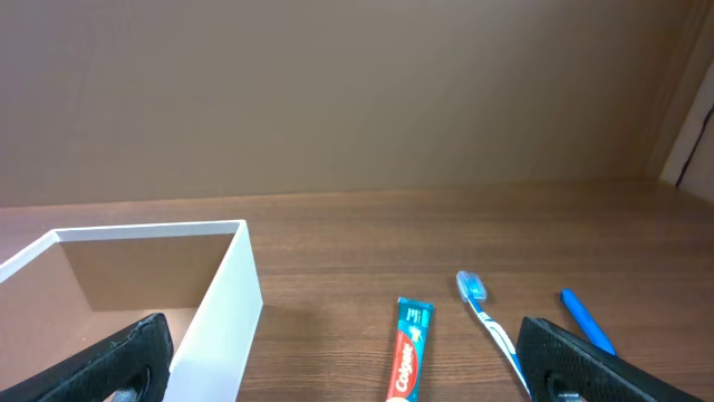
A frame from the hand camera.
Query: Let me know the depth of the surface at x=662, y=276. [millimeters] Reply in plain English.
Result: It's 393mm away.
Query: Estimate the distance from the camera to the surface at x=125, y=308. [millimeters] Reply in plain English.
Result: Somewhere near 376mm.
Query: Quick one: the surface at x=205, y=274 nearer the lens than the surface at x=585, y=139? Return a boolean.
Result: True
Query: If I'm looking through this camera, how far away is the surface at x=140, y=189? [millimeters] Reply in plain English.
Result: Around 624mm.
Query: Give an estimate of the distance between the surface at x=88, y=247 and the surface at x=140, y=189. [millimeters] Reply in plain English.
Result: Roughly 319mm in a straight line.
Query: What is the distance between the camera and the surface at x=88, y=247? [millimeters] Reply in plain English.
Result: I'd estimate 336mm.
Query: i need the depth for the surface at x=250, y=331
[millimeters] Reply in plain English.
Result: It's about 335mm away.
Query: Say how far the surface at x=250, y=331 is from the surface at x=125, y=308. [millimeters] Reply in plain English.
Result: The distance is about 149mm.
